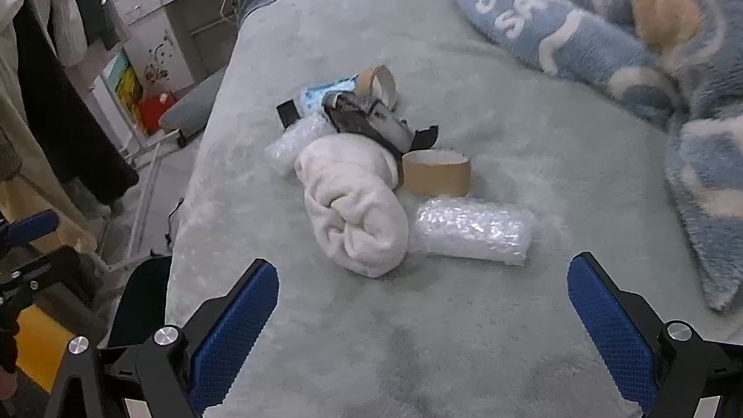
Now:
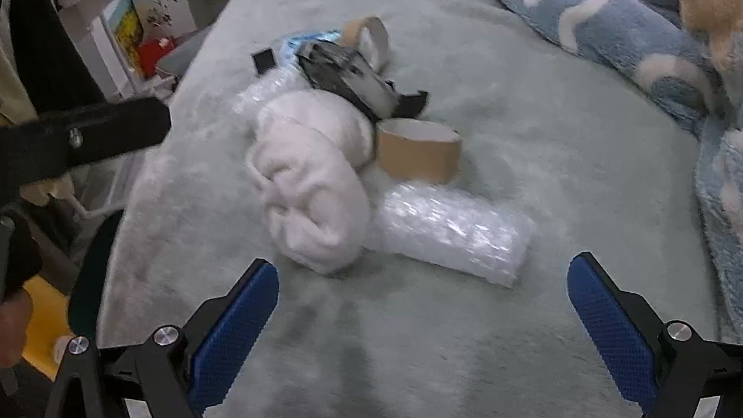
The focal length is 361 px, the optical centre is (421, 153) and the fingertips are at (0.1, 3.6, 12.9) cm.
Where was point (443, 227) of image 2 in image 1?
[466, 226]
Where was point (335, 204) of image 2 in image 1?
[385, 218]
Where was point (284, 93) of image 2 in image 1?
[316, 139]
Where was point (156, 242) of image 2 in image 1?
[218, 274]
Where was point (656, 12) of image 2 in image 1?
[620, 30]
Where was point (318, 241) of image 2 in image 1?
[375, 248]
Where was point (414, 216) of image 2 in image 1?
[443, 222]
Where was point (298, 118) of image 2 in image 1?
[334, 157]
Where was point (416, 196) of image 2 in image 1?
[442, 207]
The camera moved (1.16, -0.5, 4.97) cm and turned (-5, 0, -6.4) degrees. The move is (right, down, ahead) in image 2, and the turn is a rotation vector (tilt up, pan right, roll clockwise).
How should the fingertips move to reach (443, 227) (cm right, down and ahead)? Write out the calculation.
Same point in image 1: (466, 226)
Lens distortion: small
Without the rotation = (466, 226) rotated by (5, 0, 6.4) degrees = (459, 198)
Shift in y = 198 - 227 = -29 px
Pixels from centre = 198 - 153 = 45 px
Depth = (focal length * move down - pixels from centre * move ahead) / shift = (361 * (-0.5) - 45 * 4.97) / (-29) = (-180.5 - 223.65) / (-29) = -404.15 / (-29) = 13.9 cm
Right of the camera = (x - centre x) * depth / focal length = (443 - 421) * 13.9 / 361 = 0.8 cm
Down from the camera = (y - centre y) * depth / focal length = (227 - 153) * 13.9 / 361 = 2.8 cm
Offset = (right, down, depth) - fingertips = (0.8, 2.8, 13.9) - (0.1, 3.6, 12.9) = (0.7, -0.8, 1.0) cm
Between the fingers? maybe
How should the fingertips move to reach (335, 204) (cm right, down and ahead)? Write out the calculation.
Same point in image 1: (385, 218)
Lens distortion: small
Without the rotation = (385, 218) rotated by (5, 0, 6.4) degrees = (380, 182)
Shift in x = 380 - 335 = 45 px
Pixels from centre = 380 - 421 = -41 px
Depth = (focal length * move right - pixels from centre * move ahead) / shift = (361 * 1.16 - (-41) * 4.97) / 45 = (418.76 - (-203.77)) / 45 = 622.53 / 45 = 13.8 cm
Right of the camera = (x - centre x) * depth / focal length = (335 - 421) * 13.8 / 361 = -3.3 cm
Down from the camera = (y - centre y) * depth / focal length = (204 - 153) * 13.8 / 361 = 1.9 cm
Offset = (right, down, depth) - fingertips = (-3.3, 1.9, 13.8) - (0.1, 3.6, 12.9) = (-3.4, -1.7, 0.9) cm
Between the fingers? maybe
